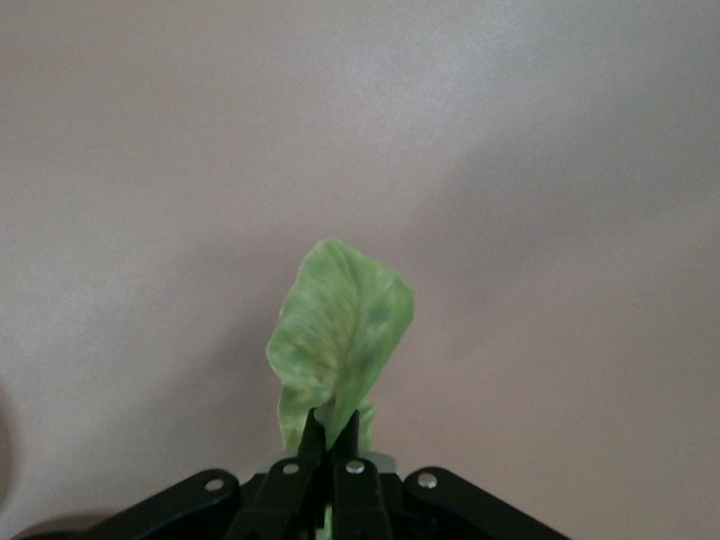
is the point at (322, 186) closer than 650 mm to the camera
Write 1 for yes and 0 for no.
1
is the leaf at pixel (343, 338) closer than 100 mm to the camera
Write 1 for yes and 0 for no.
0
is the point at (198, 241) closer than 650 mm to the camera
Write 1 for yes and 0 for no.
1
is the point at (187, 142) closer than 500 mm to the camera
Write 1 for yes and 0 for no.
1
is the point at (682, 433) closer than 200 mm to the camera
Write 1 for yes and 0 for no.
0
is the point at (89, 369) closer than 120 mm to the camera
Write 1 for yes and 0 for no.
0
